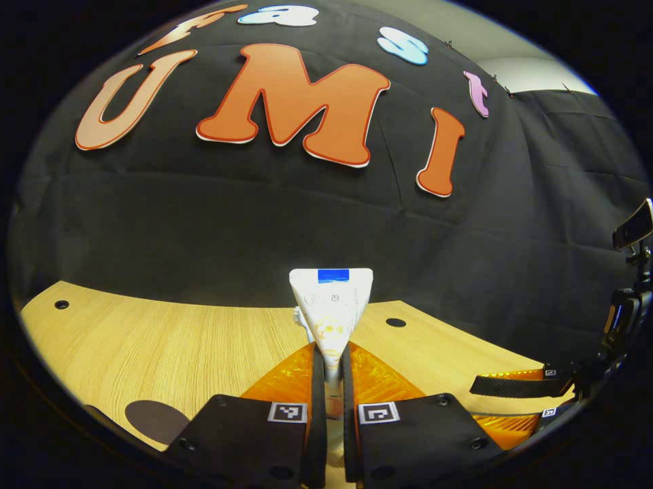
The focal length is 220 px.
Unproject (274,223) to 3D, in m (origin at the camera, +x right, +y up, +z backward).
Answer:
(-0.113, 0.053, -0.459)

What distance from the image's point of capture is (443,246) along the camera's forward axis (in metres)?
0.720

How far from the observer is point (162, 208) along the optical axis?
34.7cm

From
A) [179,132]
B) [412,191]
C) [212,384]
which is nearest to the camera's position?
[212,384]

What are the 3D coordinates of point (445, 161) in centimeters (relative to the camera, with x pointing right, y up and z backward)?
(37.9, 30.5, -58.0)

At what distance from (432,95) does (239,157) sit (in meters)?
0.637

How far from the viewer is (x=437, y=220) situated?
2.158ft

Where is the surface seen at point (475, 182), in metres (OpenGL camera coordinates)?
(0.587, 0.285, -0.686)

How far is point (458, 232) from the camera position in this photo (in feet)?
2.372

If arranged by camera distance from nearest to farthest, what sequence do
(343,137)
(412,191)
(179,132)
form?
(179,132) < (343,137) < (412,191)

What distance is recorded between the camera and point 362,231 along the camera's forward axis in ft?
1.822

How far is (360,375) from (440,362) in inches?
17.13

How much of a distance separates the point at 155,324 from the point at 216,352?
0.550 ft

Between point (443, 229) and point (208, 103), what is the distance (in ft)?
2.633

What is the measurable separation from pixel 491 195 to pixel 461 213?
18.4cm

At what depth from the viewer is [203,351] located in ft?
1.091

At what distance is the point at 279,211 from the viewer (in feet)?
1.491

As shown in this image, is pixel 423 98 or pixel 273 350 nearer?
pixel 273 350

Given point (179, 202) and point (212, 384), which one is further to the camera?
point (179, 202)

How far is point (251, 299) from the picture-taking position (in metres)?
0.504

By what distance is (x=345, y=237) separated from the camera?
548 millimetres

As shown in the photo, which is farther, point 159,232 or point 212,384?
point 159,232

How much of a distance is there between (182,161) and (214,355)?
1.439 feet
